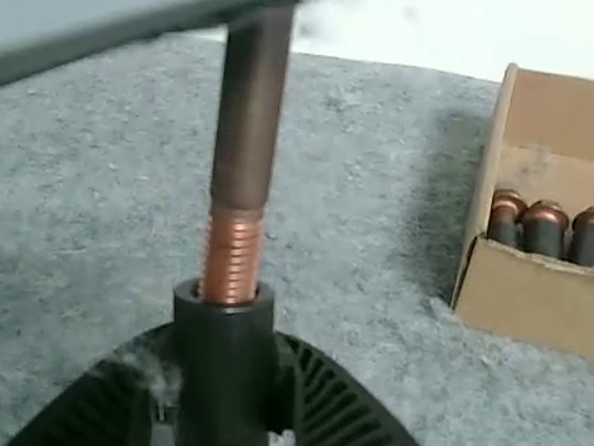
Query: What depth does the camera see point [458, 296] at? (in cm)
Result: The depth is 27.0 centimetres.
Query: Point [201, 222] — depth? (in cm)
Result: About 32.1 centimetres.
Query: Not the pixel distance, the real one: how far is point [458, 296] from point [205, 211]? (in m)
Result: Estimated: 0.137 metres.
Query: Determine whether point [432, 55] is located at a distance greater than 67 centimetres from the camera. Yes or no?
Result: no
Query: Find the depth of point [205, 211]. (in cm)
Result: 32.9 centimetres, roughly.
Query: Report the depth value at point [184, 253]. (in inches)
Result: 11.8 inches from the camera.
